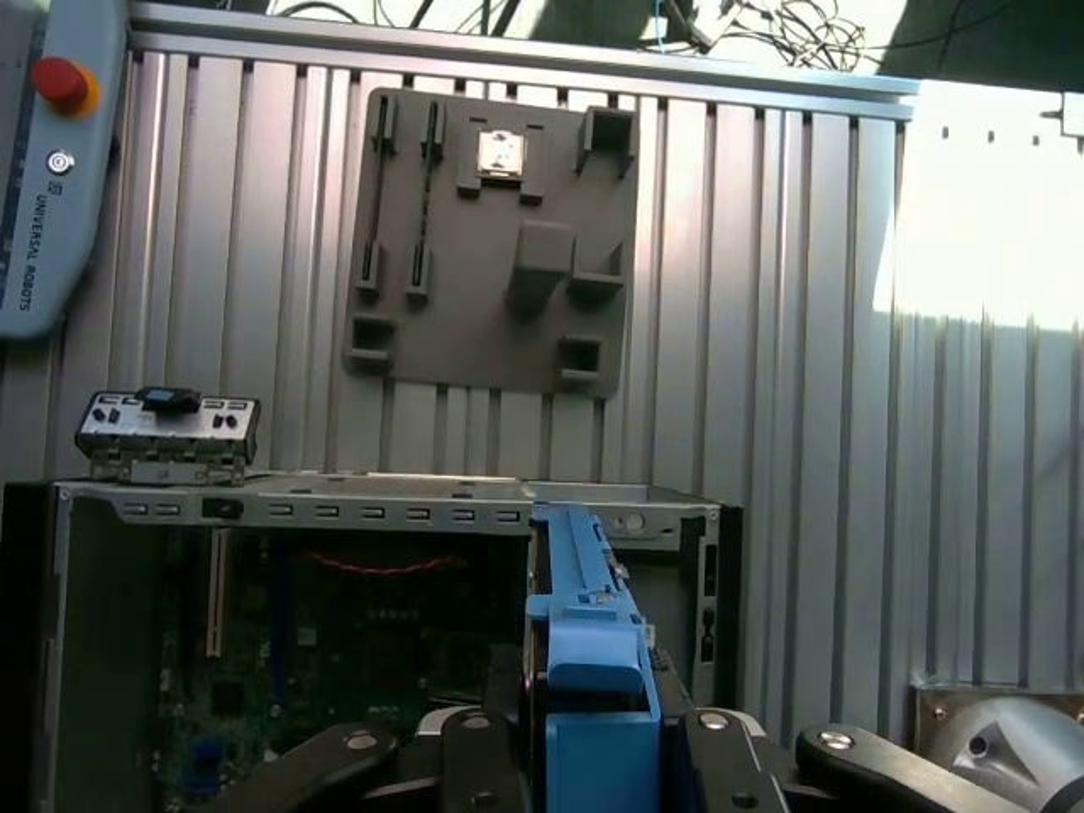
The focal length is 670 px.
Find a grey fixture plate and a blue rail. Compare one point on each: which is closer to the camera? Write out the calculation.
Grey fixture plate: at (493, 237), depth ≈ 50.3 cm
Blue rail: at (585, 629), depth ≈ 12.6 cm
Comparison: 12.6 < 50.3
Closer: blue rail
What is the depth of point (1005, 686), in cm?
53.1
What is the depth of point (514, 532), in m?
0.33
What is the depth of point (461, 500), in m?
0.33
